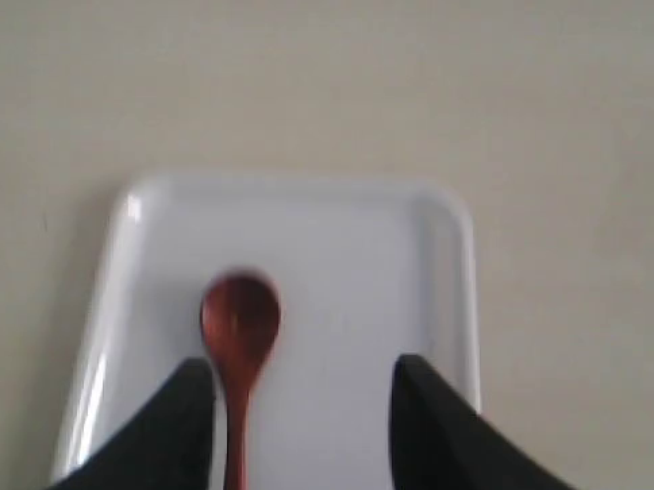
The camera is separated from the surface at (130, 31) by 0.48 m.
The camera sees the surface at (431, 406) at a depth of 0.10 m.
In this photo, of the surface at (250, 397) and the surface at (638, 220), the more distant one is the surface at (638, 220).
The surface at (12, 276) is at a depth of 0.38 m.
